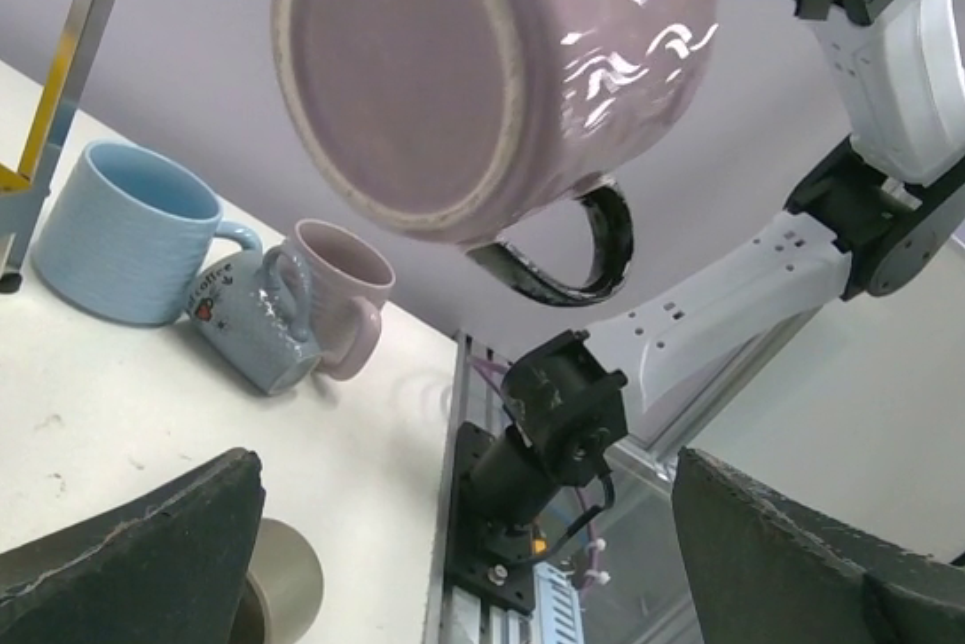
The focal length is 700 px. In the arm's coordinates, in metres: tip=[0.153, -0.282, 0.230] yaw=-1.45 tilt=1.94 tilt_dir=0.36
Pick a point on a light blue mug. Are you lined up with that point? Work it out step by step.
Light blue mug: pixel (132, 229)
Where the gripper would land if lowered straight down: below the image
Error right in the image ≈ -0.171 m
Error up in the image ≈ 0.296 m
Image right, in the arm's axes = (cos(yaw), sin(yaw)) = (cos(-1.45), sin(-1.45)) = (0.121, -0.993)
Image up, in the arm's axes = (-sin(yaw), cos(yaw)) = (0.993, 0.121)
Move = error right × image right + error up × image up = -0.171 × (0.121, -0.993) + 0.296 × (0.993, 0.121) = (0.273, 0.206) m
Goal = tip + move = (0.153, -0.282) + (0.273, 0.206) = (0.426, -0.076) m
Distance to move = √(0.273² + 0.206²) = 0.342 m
Lined up (within 0.02 m)? 0.342 ≥ 0.02, so no
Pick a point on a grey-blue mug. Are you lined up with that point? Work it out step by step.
Grey-blue mug: pixel (265, 309)
Where the gripper would land if lowered straight down: below the image
Error right in the image ≈ -0.080 m
Error up in the image ≈ 0.318 m
Image right, in the arm's axes = (cos(yaw), sin(yaw)) = (cos(-1.45), sin(-1.45)) = (0.121, -0.993)
Image up, in the arm's axes = (-sin(yaw), cos(yaw)) = (0.993, 0.121)
Move = error right × image right + error up × image up = -0.080 × (0.121, -0.993) + 0.318 × (0.993, 0.121) = (0.306, 0.118) m
Goal = tip + move = (0.153, -0.282) + (0.306, 0.118) = (0.459, -0.164) m
Distance to move = √(0.306² + 0.118²) = 0.328 m
Lined up (within 0.02 m)? 0.328 ≥ 0.02, so no
